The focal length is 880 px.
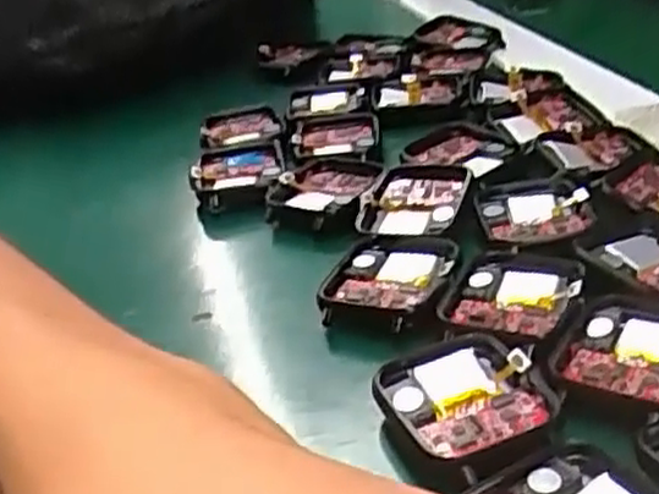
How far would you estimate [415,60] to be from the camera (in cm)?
44.6

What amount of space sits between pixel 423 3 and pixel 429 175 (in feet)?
1.072

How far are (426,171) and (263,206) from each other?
0.207 ft

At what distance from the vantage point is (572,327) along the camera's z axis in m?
0.234

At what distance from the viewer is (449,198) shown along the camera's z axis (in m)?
0.311

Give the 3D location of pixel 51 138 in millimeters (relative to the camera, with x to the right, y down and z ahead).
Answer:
(-150, -58, 481)

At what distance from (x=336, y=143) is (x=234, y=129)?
62 millimetres

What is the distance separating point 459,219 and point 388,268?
3.5 cm

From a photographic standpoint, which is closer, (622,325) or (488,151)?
(622,325)

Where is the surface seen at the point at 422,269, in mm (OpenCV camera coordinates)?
(29, 7, 276)

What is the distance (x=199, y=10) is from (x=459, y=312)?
27.3 centimetres

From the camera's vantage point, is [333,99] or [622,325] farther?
[333,99]

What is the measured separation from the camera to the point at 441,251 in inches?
10.95

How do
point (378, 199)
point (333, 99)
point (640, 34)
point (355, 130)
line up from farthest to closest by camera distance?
point (640, 34)
point (333, 99)
point (355, 130)
point (378, 199)

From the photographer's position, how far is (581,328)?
234 mm

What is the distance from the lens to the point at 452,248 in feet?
0.908

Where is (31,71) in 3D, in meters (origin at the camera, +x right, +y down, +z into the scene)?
(-0.159, -0.093, 0.475)

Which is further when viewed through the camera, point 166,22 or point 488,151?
point 166,22

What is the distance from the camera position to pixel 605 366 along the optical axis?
0.732ft

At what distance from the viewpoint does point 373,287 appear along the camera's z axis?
0.272m

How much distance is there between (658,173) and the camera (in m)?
0.300

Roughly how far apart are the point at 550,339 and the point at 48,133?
1.101ft

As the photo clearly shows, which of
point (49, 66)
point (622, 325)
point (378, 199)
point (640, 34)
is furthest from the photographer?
point (640, 34)
